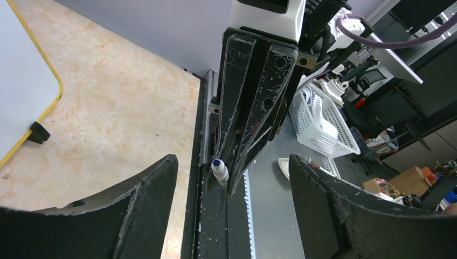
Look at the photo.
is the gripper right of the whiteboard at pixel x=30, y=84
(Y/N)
Y

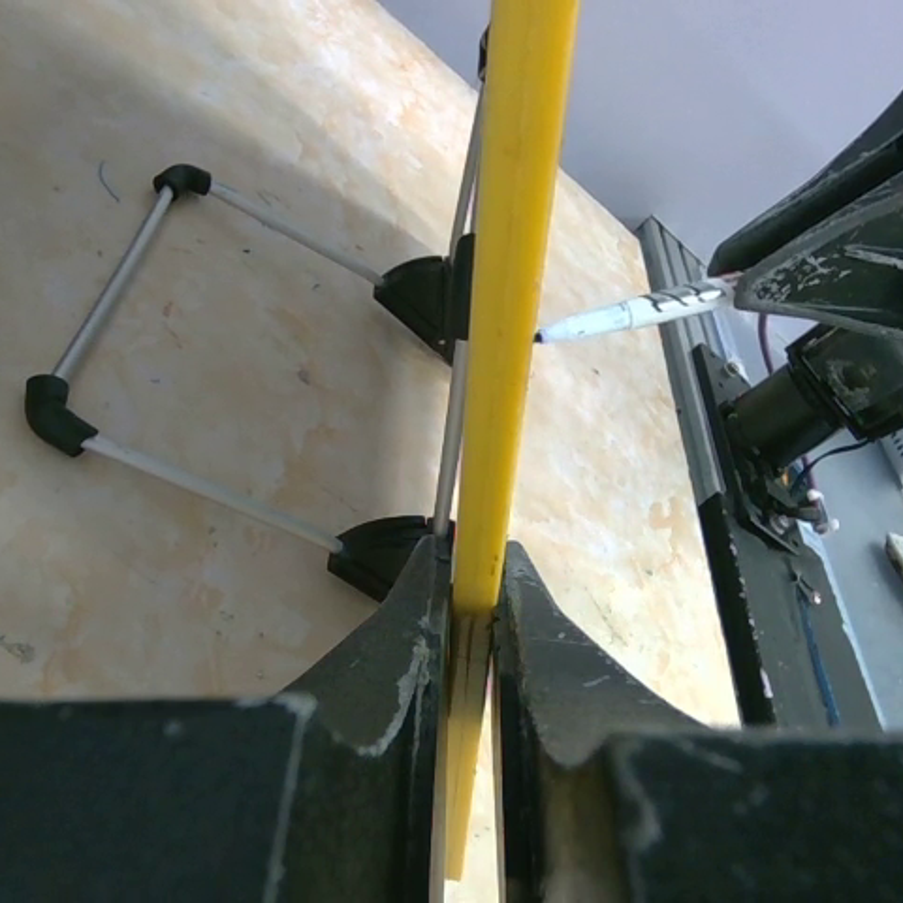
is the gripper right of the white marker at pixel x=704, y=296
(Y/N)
N

